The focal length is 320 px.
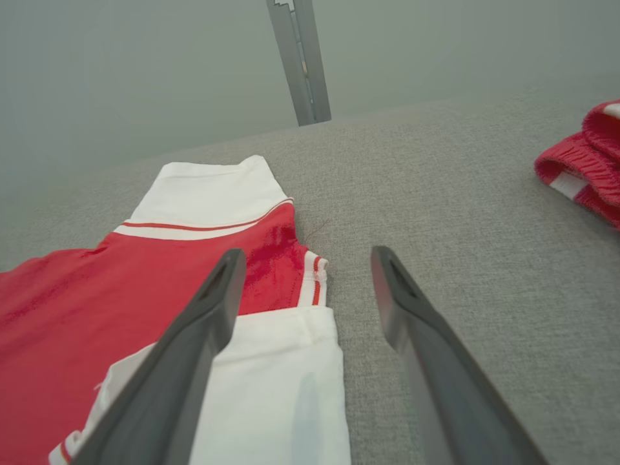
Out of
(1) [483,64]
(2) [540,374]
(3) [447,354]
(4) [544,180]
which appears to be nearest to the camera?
(3) [447,354]

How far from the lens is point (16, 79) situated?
2.106ft

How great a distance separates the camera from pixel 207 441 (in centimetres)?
14.3

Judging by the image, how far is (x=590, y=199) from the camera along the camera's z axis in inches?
7.57

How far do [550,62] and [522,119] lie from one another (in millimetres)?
460

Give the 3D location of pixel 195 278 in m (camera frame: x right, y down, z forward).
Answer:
(-0.077, 0.031, 0.210)

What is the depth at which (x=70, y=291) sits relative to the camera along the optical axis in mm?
231

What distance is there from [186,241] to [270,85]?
1.669 ft

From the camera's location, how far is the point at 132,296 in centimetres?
21.2

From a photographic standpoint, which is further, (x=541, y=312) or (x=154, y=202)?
(x=154, y=202)

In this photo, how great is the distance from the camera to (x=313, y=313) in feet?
0.564

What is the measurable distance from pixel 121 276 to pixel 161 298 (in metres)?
0.050

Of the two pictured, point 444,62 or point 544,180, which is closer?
point 544,180

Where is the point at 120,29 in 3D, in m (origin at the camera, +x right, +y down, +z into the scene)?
(-0.364, -0.391, 0.577)

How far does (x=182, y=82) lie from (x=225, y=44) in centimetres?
12.5

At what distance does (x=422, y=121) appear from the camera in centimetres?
32.9

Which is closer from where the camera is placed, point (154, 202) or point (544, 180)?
point (544, 180)

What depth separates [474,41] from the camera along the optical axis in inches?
23.10

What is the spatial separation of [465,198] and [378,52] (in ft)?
1.629

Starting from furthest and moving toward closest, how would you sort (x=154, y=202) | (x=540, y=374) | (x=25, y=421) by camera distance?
1. (x=154, y=202)
2. (x=25, y=421)
3. (x=540, y=374)

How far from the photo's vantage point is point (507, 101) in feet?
1.085

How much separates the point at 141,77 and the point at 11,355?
2.026ft

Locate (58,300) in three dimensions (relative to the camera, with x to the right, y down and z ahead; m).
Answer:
(-0.188, 0.051, 0.226)
